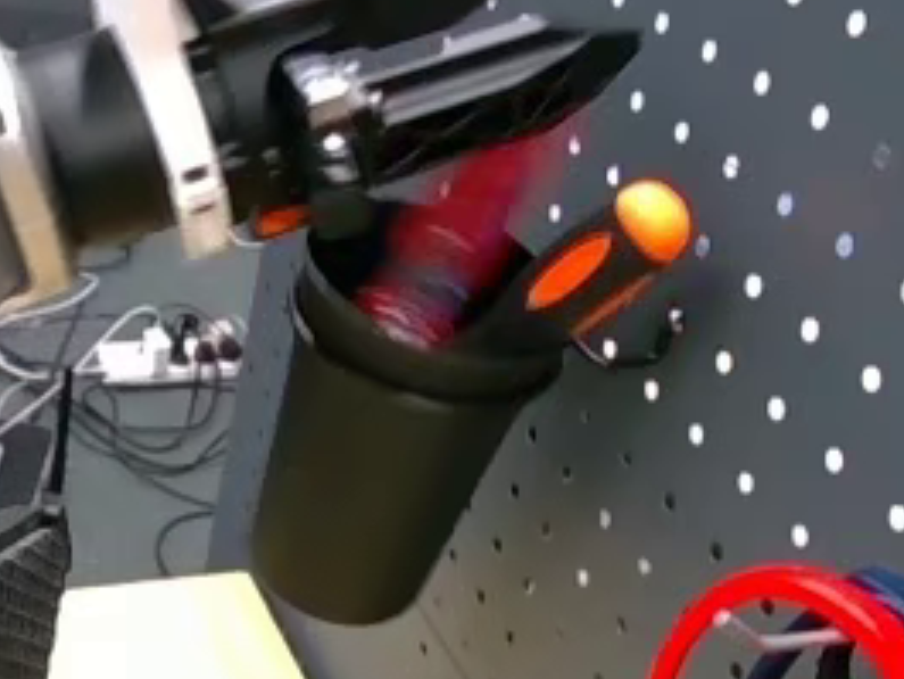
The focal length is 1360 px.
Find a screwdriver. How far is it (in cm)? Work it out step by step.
Pixel: (598, 267)
Edge pixels: (497, 351), (681, 198)
Span in pixels = √((681 - 497)² + (351 - 198)²) = 239 px
Real span ≈ 6.4 cm
Depth = focal length · real span / span in pixels = 1360 · 6.4 / 239 = 36.4 cm
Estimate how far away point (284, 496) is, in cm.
41.0
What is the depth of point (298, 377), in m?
0.38
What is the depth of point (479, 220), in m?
0.36
